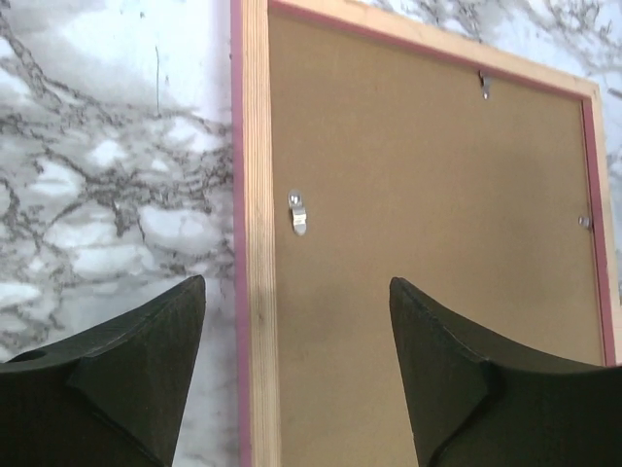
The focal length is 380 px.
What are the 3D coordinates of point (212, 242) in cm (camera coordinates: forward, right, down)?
(19.5, -5.2, 0.2)

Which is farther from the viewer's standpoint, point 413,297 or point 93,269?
point 93,269

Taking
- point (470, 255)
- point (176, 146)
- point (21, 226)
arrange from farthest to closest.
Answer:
point (470, 255) → point (176, 146) → point (21, 226)

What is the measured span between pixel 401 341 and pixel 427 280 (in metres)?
0.12

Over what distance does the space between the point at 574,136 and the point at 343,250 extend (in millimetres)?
267

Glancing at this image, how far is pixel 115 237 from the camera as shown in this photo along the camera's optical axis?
0.17 meters

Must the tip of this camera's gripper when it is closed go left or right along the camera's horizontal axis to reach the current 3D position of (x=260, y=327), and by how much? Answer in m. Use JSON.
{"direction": "left", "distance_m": 0.019}

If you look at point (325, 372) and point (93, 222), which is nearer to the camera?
point (93, 222)

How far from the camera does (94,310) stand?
0.17 m

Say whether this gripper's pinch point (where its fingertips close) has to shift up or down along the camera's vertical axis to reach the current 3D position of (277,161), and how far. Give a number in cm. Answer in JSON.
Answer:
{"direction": "up", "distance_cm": 5.9}

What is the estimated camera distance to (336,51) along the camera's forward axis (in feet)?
0.74

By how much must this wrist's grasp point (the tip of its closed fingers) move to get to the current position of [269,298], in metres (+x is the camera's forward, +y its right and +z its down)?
(0.037, -0.015, 0.010)

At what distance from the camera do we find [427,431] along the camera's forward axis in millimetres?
101

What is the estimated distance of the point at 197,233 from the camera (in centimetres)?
19.2

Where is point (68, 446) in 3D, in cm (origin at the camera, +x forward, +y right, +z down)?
(6.8, -4.4, 3.7)

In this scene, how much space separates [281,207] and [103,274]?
90 millimetres

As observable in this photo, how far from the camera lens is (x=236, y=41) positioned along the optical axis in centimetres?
19.8

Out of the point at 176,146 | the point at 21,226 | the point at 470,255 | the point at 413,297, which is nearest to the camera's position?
the point at 413,297

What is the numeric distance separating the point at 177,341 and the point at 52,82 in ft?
0.45

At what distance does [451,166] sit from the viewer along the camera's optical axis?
264 millimetres

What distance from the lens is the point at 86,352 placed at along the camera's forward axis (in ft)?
0.25

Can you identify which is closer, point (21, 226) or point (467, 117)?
point (21, 226)

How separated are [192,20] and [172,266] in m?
0.13

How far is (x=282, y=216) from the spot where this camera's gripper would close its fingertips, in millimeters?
62

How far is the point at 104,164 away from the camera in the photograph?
175 mm

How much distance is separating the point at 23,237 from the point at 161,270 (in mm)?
57

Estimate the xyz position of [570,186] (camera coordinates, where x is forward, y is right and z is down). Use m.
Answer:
(0.329, 0.224, -0.045)
